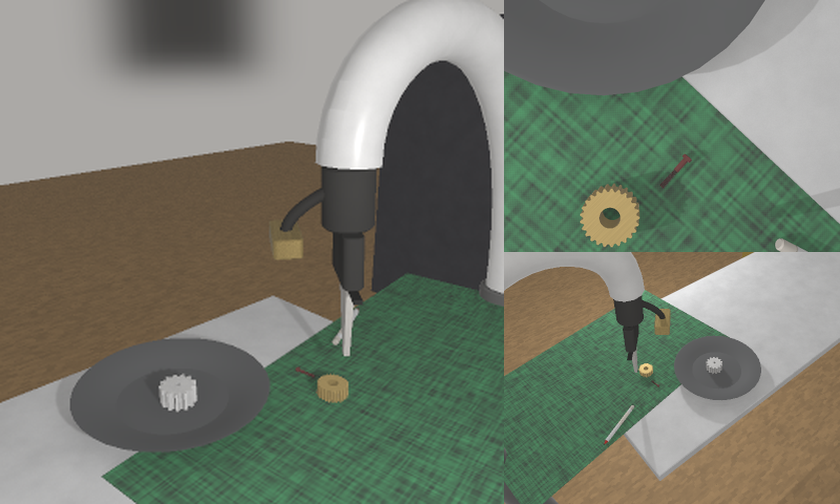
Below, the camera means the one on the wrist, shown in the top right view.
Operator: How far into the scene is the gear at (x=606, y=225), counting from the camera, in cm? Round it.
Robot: It's 17 cm away.
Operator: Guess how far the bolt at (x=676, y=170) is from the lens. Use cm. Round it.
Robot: Its depth is about 18 cm.
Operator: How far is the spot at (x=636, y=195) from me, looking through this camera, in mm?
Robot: The camera is 181 mm from the spot at (x=636, y=195).
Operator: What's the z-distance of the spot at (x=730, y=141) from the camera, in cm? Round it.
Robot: Maybe 19 cm.
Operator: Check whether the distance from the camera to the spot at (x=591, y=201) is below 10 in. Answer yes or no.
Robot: Yes
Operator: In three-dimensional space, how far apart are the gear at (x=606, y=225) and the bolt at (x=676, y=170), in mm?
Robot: Straight line: 60 mm.
